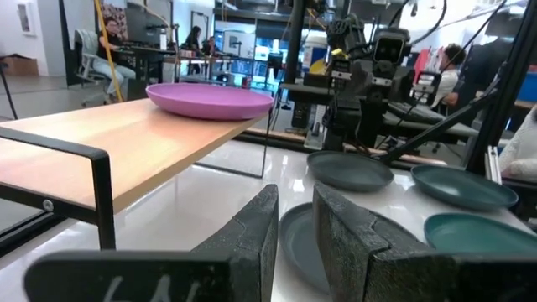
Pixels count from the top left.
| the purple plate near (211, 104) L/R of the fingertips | left |
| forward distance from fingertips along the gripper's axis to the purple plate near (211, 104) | 25.6 centimeters |
